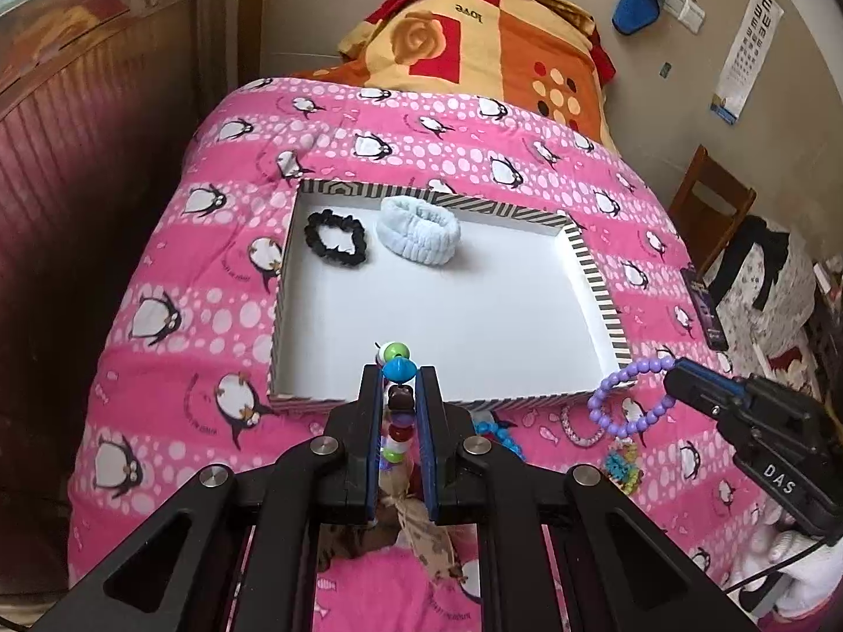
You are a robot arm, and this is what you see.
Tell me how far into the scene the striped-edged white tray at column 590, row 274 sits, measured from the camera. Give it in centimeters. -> 36.8 centimeters
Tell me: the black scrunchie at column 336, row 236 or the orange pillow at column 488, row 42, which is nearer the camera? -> the black scrunchie
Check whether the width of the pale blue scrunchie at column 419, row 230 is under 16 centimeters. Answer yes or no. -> yes
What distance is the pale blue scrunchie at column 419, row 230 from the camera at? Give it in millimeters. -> 330 millimeters
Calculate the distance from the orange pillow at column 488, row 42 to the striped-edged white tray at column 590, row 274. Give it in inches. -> 18.9 inches
